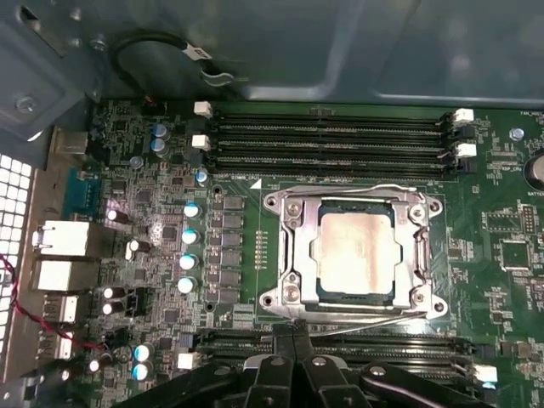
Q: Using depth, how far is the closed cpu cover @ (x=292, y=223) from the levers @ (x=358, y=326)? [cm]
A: around 6.6cm
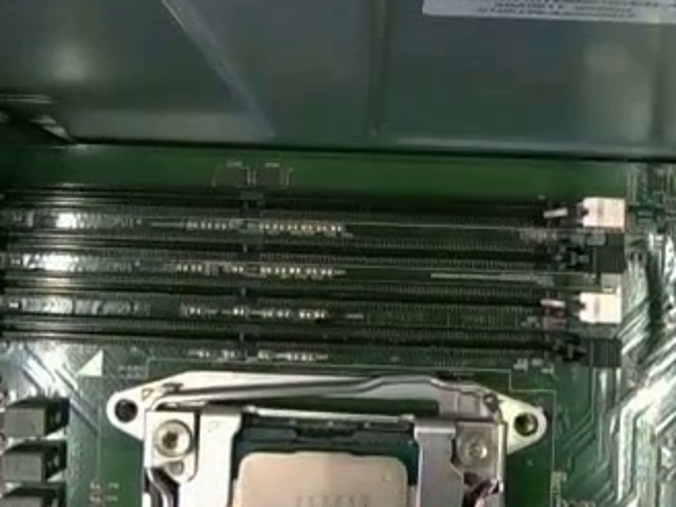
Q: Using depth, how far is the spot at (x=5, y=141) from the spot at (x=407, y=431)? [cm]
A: around 11.6cm
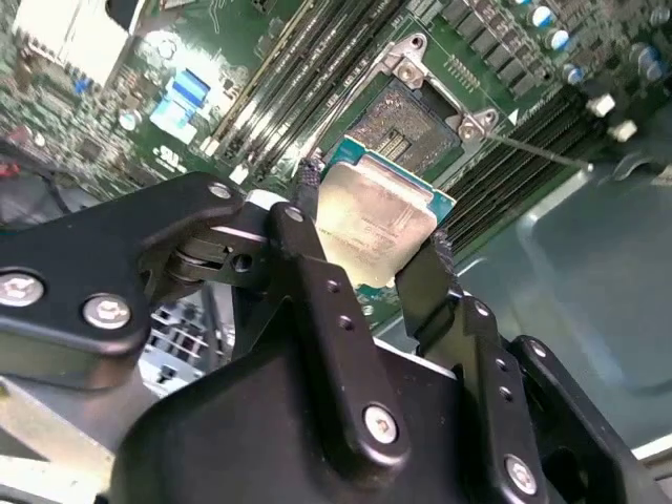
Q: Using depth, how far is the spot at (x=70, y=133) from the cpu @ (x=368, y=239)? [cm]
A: around 20.1cm
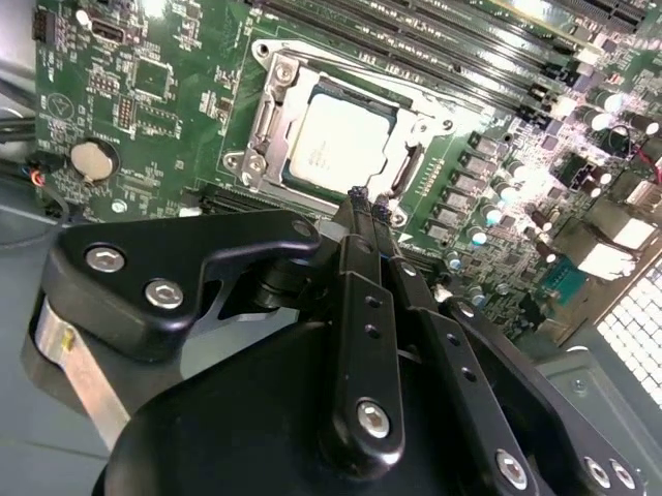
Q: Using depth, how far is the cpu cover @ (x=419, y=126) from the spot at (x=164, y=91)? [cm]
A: around 12.2cm
